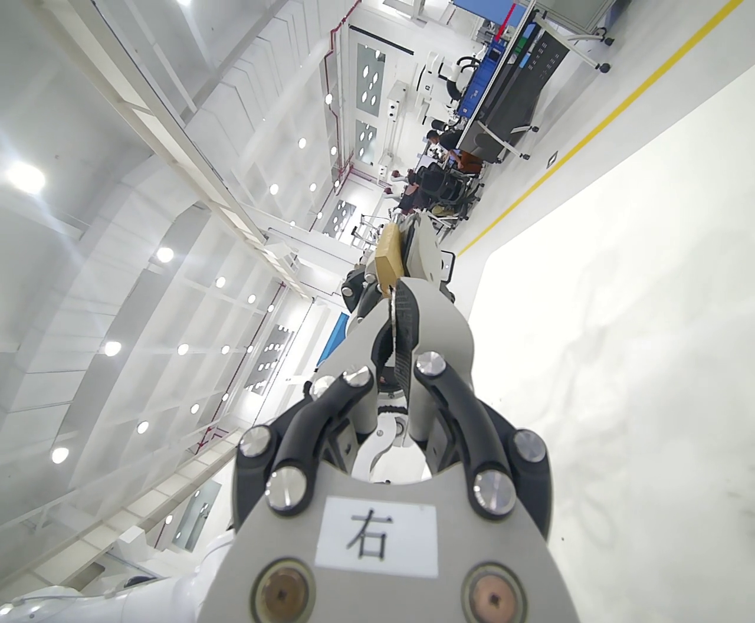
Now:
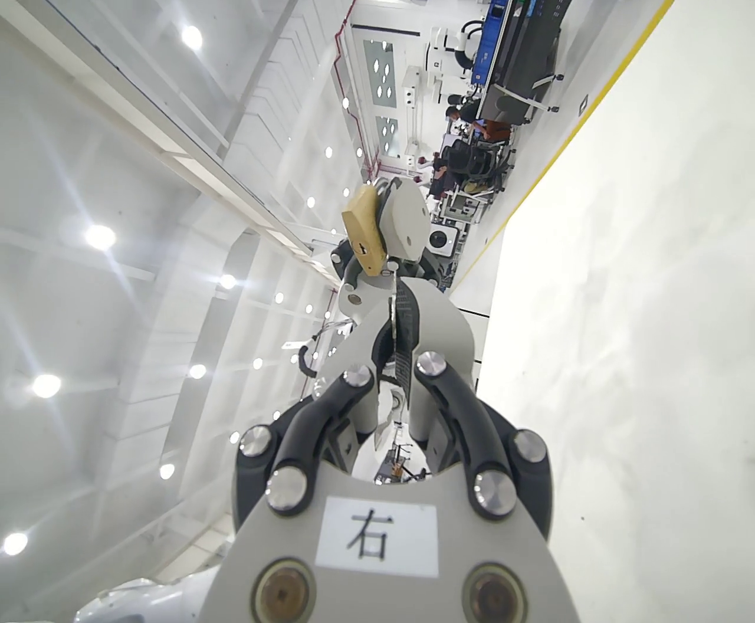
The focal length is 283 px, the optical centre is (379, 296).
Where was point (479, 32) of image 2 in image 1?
[471, 68]
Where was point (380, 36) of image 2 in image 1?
[375, 44]
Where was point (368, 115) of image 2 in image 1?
[349, 116]
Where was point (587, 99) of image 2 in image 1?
[556, 155]
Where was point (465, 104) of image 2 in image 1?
[446, 132]
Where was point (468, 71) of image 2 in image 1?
[455, 101]
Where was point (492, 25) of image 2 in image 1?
[487, 67]
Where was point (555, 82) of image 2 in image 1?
[530, 133]
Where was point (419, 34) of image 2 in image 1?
[412, 53]
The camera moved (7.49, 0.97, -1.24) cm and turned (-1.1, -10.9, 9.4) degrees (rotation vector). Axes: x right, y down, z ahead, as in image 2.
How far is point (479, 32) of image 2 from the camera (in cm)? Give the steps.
Same point in image 1: (471, 68)
Lens distortion: too large to triangulate
Depth by eye ≈ 322.7 cm
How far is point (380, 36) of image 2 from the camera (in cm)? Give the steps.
Same point in image 1: (375, 44)
Lens distortion: too large to triangulate
Depth by eye ≈ 478.4 cm
